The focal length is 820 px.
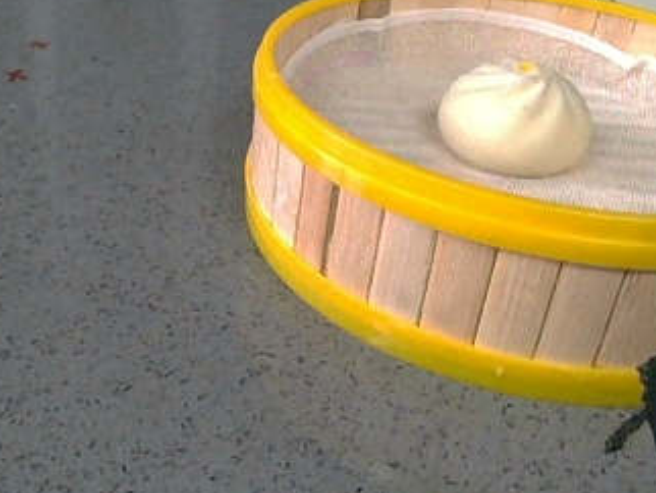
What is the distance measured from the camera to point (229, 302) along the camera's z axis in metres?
0.283

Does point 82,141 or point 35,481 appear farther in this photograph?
point 82,141

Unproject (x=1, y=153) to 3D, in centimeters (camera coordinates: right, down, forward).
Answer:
(-14.8, -4.2, 35.2)

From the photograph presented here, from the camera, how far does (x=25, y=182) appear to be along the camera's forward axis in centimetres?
33.4

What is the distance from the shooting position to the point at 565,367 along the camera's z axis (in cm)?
25.5

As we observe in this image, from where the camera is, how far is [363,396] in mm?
254

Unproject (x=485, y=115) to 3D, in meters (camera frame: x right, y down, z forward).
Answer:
(0.059, -0.050, 0.314)

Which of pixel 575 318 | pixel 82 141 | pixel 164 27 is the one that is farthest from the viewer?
pixel 164 27

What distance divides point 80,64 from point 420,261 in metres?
0.278

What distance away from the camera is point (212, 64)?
1.513ft

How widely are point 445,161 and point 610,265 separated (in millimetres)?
104

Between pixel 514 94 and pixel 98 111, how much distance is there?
20.2 cm

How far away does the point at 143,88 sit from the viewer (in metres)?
0.425

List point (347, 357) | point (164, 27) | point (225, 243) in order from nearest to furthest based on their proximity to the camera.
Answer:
point (347, 357) → point (225, 243) → point (164, 27)

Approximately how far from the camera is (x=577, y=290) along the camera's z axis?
24.1 centimetres

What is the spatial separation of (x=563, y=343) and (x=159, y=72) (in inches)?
11.15

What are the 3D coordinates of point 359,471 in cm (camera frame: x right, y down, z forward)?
(0.8, 6.2, 22.9)

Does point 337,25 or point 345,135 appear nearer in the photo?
point 345,135

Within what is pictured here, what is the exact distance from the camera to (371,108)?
1.172ft

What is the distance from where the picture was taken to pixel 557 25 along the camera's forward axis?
410mm

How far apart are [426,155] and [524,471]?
5.33 inches

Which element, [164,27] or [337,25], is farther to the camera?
[164,27]

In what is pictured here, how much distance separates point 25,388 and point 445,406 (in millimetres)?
127
